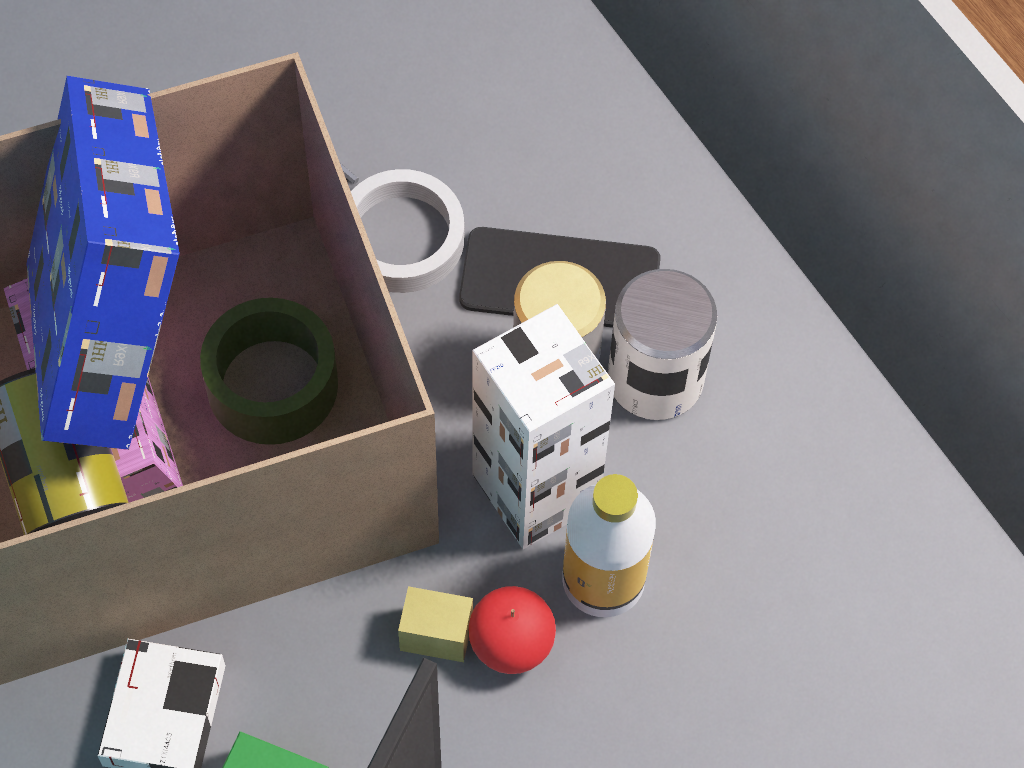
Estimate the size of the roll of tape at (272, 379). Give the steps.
Real size ≈ 11.0 cm
Opposite edges: (254, 299), (286, 441)
Apparent size = √((286 - 254)² + (441 - 299)²) = 146 px
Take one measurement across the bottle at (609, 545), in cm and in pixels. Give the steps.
Real size ≈ 5.9 cm
Opposite edges: (566, 537), (650, 553)
Apparent size = √((650 - 566)² + (553 - 537)²) = 86 px
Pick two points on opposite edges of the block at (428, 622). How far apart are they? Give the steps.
Real size ≈ 4.8 cm
Opposite edges: (401, 618), (468, 630)
Apparent size = √((468 - 401)² + (630 - 618)²) = 68 px
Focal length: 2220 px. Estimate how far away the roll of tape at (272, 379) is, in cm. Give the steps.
Depth = focal length × real size / apparent size = 2220 × 11.0 / 146 = 167.3 cm
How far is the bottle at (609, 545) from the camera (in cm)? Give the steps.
Depth = focal length × real size / apparent size = 2220 × 5.9 / 86 = 152.3 cm
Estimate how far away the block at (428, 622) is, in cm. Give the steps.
Depth = focal length × real size / apparent size = 2220 × 4.8 / 68 = 156.7 cm
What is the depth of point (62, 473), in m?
1.503
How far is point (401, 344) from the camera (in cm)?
146.3
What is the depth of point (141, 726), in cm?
154.3
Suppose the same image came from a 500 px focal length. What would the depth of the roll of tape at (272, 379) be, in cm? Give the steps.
Depth = focal length × real size / apparent size = 500 × 11.0 / 146 = 37.7 cm
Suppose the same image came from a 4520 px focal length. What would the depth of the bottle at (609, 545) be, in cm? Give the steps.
Depth = focal length × real size / apparent size = 4520 × 5.9 / 86 = 310.1 cm
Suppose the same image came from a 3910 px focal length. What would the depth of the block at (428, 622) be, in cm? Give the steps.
Depth = focal length × real size / apparent size = 3910 × 4.8 / 68 = 276.0 cm
